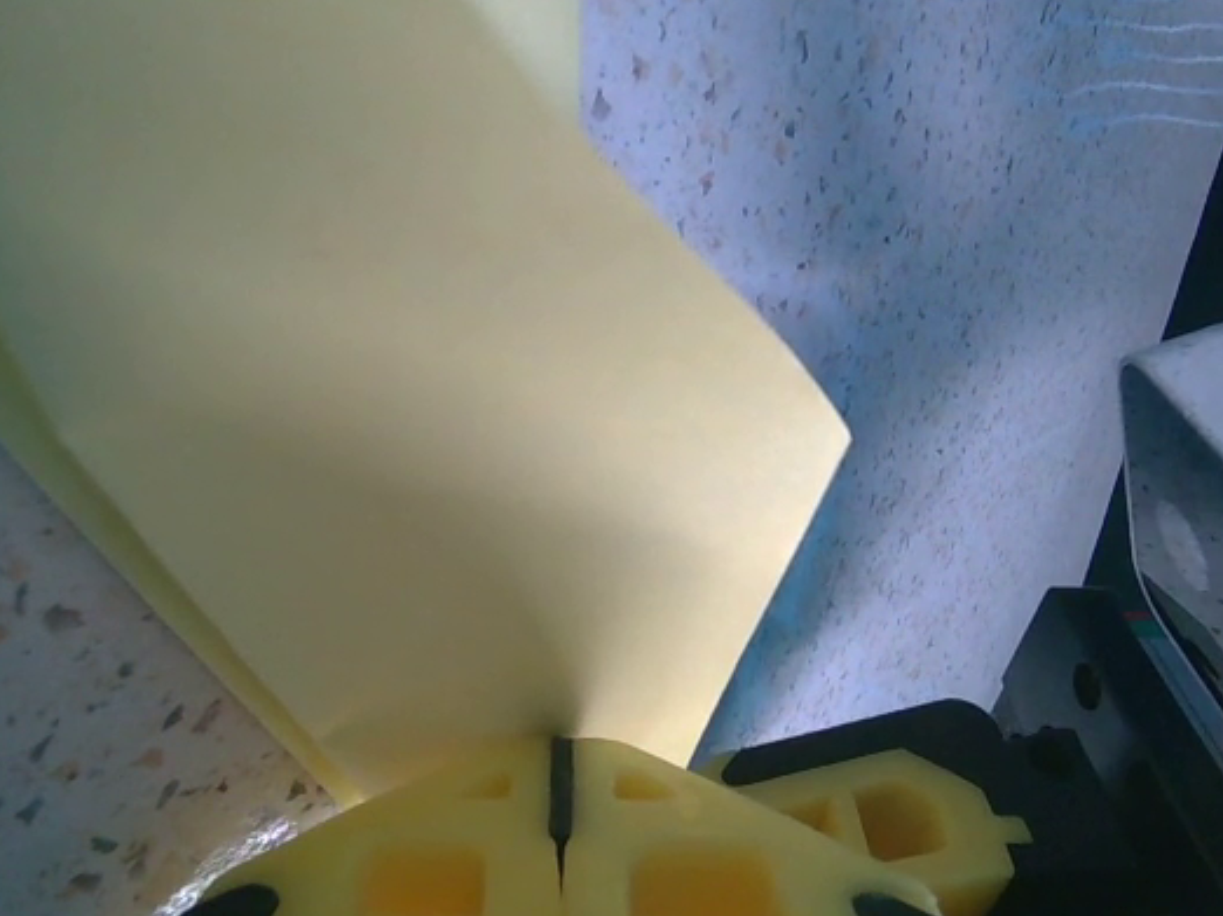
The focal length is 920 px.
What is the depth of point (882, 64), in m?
0.141
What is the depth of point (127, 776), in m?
0.073
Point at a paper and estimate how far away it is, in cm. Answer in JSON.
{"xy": [205, 181], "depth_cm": 6.2}
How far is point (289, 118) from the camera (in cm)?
6.5
